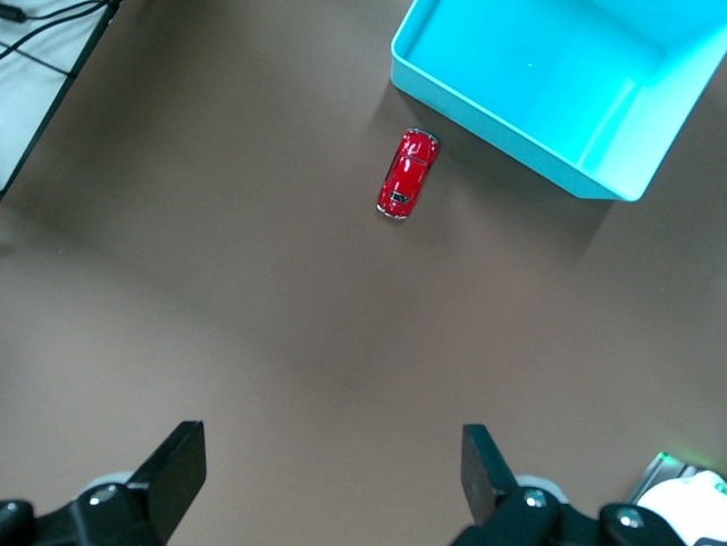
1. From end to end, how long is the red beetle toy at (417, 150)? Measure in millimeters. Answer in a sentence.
The object referred to as the red beetle toy at (417, 150) is roughly 113 mm long.
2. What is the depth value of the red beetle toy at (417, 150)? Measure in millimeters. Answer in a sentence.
From the viewpoint of this photo, the red beetle toy at (417, 150) is 535 mm away.
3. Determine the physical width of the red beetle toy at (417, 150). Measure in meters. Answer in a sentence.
Width-wise, the red beetle toy at (417, 150) comes in at 0.042 m.
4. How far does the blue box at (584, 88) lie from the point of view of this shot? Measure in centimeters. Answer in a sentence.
The blue box at (584, 88) has a depth from the camera of 56.9 cm.
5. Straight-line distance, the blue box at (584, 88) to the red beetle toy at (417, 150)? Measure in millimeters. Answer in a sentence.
Between the blue box at (584, 88) and the red beetle toy at (417, 150), the distance is 244 mm.
